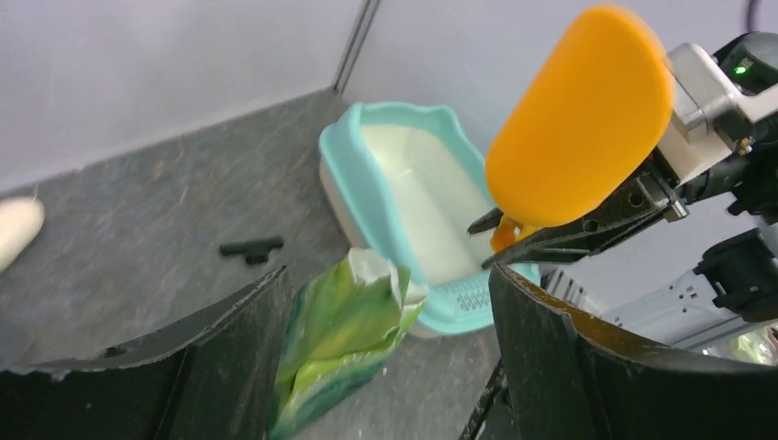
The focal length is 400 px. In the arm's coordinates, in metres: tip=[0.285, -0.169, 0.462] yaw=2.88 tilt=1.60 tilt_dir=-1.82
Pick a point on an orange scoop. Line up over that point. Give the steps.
Orange scoop: pixel (584, 127)
Going straight down, the gripper lands: below the picture
Error right in the picture ≈ 0.064 m
Error up in the picture ≈ 0.050 m
Picture right, in the arm's axes = (cos(yaw), sin(yaw)) = (cos(2.88), sin(2.88)) = (-0.966, 0.259)
Picture up, in the arm's axes = (-sin(yaw), cos(yaw)) = (-0.259, -0.966)
Move = error right * picture right + error up * picture up = 0.064 * (-0.966, 0.259) + 0.050 * (-0.259, -0.966) = (-0.075, -0.032) m
Goal = tip + move = (0.285, -0.169) + (-0.075, -0.032) = (0.210, -0.201) m
Length of the move = sqrt((-0.075)^2 + (-0.032)^2) = 0.082 m
Lined up to begin with (within 0.02 m)? 0.082 >= 0.02, so no
